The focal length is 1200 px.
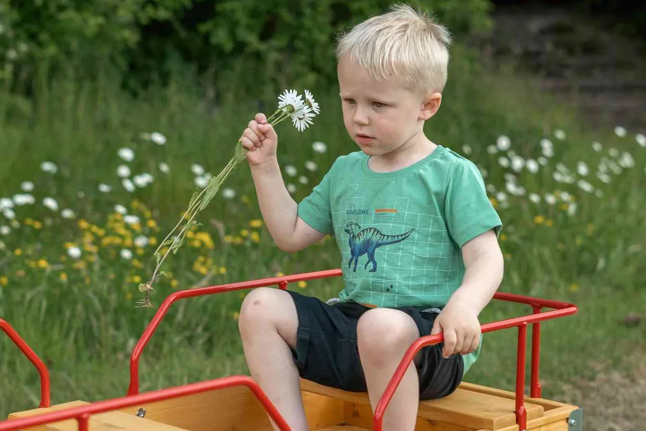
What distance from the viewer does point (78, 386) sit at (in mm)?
4835

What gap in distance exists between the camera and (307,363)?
3203mm

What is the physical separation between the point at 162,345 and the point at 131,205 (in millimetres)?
1204

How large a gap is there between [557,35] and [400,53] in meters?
10.9

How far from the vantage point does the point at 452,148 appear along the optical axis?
7931 mm

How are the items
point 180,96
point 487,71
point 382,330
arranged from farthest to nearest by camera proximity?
1. point 487,71
2. point 180,96
3. point 382,330

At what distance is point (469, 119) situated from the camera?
8.29 meters

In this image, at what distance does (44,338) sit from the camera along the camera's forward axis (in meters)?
5.13

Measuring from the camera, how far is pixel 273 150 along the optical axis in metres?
3.36

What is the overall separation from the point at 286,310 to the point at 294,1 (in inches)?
244

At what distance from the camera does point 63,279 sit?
5.33m

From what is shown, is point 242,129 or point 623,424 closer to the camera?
point 623,424

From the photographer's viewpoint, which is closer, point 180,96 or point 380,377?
point 380,377

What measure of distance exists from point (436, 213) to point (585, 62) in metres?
10.5

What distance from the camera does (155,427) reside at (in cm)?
285

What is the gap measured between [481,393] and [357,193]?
0.66 metres

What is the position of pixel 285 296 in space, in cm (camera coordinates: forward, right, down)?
(322, -10, 22)

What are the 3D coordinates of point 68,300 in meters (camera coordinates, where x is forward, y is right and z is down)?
(5.32, -1.13, 0.38)

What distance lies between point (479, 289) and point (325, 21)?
6242 mm

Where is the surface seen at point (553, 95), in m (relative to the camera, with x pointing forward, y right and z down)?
(10.71, 2.02, -1.05)

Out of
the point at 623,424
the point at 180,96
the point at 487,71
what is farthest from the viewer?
the point at 487,71

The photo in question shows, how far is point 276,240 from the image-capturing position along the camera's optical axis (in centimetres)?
353
